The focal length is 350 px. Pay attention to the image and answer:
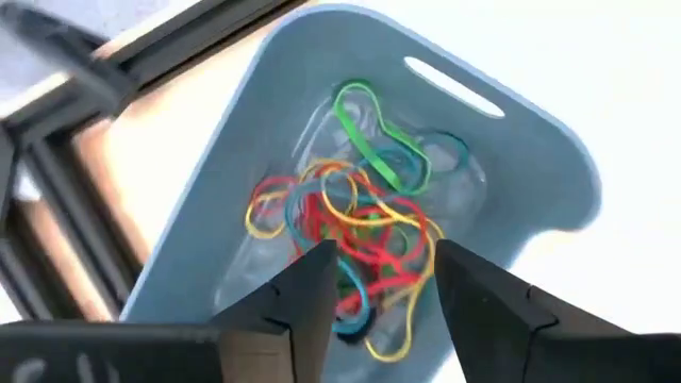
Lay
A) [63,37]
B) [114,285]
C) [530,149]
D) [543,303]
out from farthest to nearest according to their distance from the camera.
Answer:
[114,285], [63,37], [530,149], [543,303]

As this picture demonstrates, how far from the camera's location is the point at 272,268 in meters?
0.216

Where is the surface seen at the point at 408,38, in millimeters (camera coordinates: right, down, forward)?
(24, -57, 126)

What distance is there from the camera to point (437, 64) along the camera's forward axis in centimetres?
13.2

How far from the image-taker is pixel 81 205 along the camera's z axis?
8.12 inches

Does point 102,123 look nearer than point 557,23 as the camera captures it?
No

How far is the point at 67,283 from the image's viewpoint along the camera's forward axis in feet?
0.748

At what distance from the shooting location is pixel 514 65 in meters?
0.197

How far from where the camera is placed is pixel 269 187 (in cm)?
20.2

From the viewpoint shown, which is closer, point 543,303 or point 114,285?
point 543,303

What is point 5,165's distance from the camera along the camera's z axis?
197 millimetres

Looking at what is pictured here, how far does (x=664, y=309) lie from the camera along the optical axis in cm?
20.9

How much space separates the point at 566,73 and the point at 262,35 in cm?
17.8

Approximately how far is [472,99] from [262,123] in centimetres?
9.4

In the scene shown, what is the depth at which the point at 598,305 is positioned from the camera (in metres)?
0.211

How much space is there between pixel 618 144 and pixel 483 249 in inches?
4.11

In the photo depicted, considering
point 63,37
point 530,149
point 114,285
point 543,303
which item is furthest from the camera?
point 114,285

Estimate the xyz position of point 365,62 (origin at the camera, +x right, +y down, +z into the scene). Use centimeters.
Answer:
(1.0, -6.3, 16.3)

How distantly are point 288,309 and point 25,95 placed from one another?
0.783 ft

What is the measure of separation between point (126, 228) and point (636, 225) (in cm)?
31.8

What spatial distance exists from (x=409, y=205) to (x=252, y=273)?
4.18 inches

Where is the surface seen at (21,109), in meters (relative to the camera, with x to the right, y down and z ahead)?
(-0.187, -0.050, 0.198)

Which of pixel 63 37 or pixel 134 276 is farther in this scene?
pixel 134 276
